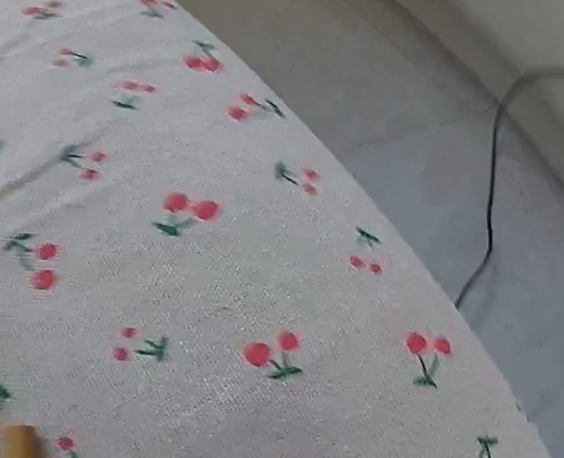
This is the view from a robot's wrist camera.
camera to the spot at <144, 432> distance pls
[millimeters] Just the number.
112
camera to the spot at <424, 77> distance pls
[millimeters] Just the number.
628
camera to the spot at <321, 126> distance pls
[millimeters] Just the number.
539
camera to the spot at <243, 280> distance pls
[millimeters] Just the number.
137
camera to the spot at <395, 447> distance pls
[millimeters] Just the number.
124
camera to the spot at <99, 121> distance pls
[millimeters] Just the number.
155
